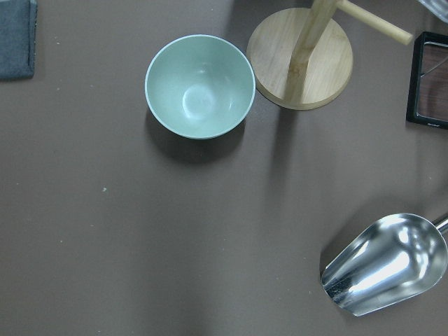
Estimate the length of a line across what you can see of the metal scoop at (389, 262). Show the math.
Physical span: about 9.7 cm
Edges: (373, 222), (404, 299)
Apparent span = sqrt((404 - 373)^2 + (299 - 222)^2) = 83 px
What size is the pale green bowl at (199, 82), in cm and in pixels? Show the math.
Physical span: about 13.3 cm
Edges: (145, 87), (255, 87)
Apparent span = 255 - 145 = 110 px
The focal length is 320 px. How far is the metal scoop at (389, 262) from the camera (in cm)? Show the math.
Depth = focal length * physical span / apparent span = 320 * 9.7 / 83 = 37.4 cm
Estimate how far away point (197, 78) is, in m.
0.439
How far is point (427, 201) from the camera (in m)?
0.431
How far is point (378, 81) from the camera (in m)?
0.458
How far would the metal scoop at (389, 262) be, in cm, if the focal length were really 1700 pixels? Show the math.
Depth = focal length * physical span / apparent span = 1700 * 9.7 / 83 = 198.7 cm
